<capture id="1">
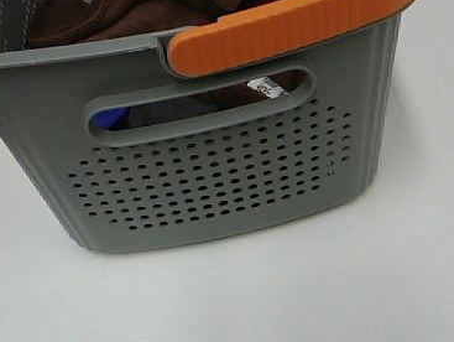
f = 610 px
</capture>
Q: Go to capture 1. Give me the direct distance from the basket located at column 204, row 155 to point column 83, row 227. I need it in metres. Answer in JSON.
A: {"value_m": 0.104}
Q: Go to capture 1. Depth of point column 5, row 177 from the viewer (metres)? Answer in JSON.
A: {"value_m": 0.489}
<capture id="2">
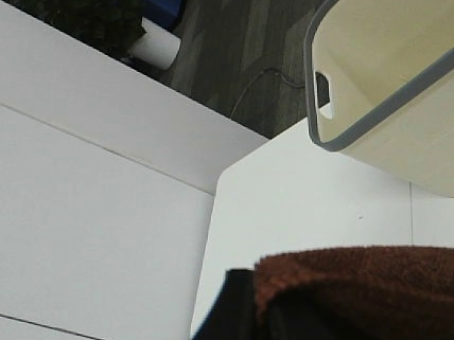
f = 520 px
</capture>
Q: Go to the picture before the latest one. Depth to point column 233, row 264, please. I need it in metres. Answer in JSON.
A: {"value_m": 0.413}
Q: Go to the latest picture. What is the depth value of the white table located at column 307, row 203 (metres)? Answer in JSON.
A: {"value_m": 0.915}
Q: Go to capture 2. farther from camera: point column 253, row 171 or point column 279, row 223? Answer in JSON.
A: {"value": "point column 253, row 171"}
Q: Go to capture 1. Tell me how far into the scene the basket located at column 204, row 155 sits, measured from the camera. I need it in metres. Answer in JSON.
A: {"value_m": 0.349}
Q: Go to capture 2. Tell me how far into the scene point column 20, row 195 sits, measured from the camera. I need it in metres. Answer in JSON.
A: {"value_m": 1.036}
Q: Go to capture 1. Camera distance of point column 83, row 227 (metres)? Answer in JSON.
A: {"value_m": 0.397}
